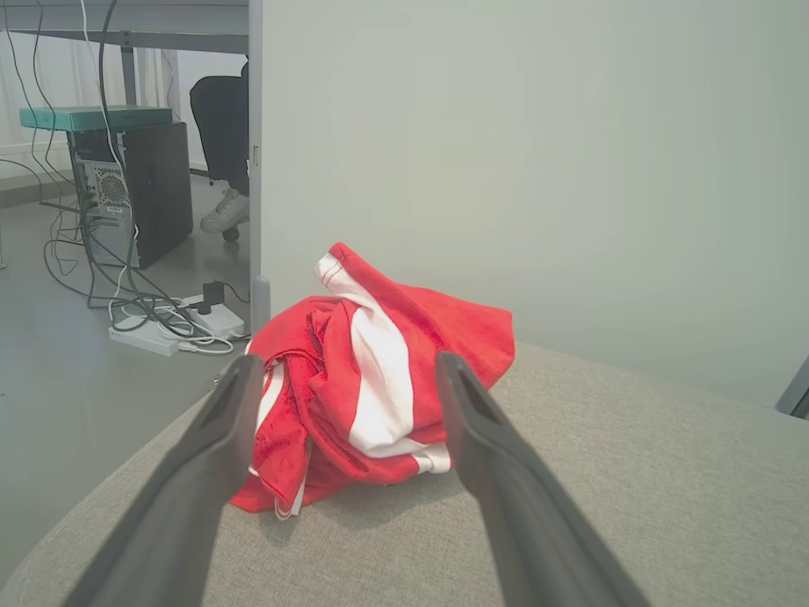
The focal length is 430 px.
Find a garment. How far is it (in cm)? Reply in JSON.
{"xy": [350, 429], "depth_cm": 24.2}
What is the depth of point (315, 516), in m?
0.274
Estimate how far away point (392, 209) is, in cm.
78.2
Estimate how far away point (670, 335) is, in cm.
69.1
